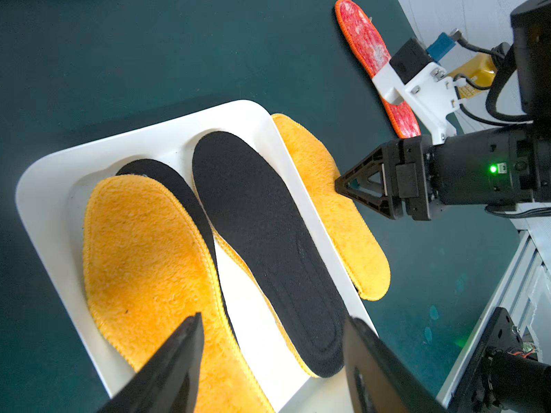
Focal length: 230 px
[request] From where this photo was taken, how far away is the spot at pixel (x=120, y=219)?
[reply] 16.2 centimetres
[request] At what distance from the camera does the spot at pixel (x=375, y=283) appear?
[reply] 27.3 centimetres
[request] Do you think the spot at pixel (x=268, y=24) or the spot at pixel (x=94, y=101) is closer to the camera?
[reply] The spot at pixel (x=94, y=101)
